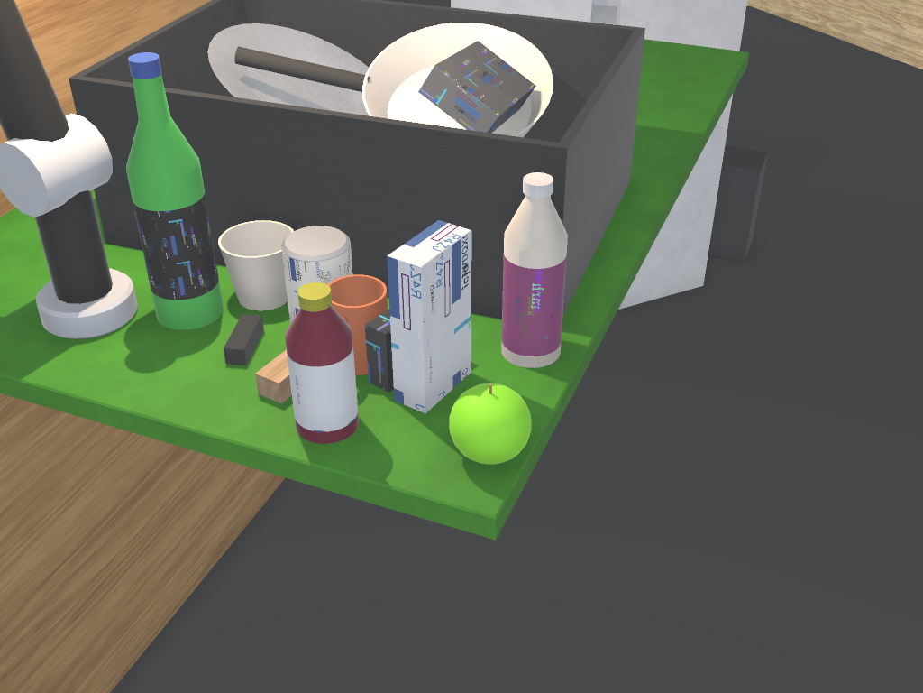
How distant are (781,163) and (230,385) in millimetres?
3071

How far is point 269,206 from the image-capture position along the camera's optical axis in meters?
1.208

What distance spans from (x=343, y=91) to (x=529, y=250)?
1.777 ft

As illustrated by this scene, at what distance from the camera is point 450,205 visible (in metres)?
1.123

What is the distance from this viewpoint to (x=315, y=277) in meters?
1.095

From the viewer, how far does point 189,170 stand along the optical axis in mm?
1075

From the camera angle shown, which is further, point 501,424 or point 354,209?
point 354,209

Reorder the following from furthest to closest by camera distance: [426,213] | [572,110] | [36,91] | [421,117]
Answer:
1. [572,110]
2. [421,117]
3. [426,213]
4. [36,91]

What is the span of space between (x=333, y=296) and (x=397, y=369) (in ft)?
0.399

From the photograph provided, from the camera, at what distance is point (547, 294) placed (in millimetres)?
1055

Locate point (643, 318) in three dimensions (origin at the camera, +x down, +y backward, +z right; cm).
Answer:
(-8.0, -290.1, 51.1)

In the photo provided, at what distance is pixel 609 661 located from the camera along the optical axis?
1942 mm

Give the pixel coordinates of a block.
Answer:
[243, 339]

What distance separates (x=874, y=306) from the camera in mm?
2948

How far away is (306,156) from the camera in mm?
1151

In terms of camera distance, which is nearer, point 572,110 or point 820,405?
point 572,110

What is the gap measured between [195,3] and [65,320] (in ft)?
2.492

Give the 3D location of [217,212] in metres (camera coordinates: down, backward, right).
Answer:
(-0.161, -1.239, -0.293)
